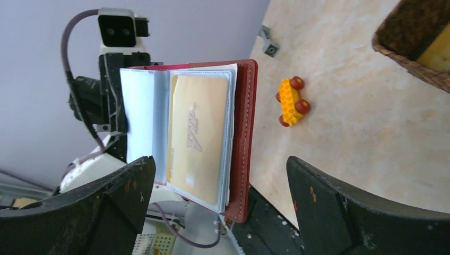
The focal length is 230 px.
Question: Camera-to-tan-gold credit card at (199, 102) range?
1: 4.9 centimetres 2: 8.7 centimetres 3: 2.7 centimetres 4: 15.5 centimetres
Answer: 4

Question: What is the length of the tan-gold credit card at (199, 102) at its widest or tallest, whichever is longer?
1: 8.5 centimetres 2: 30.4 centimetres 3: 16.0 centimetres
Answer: 1

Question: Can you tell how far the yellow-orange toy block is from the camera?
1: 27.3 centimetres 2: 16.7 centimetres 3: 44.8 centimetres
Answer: 3

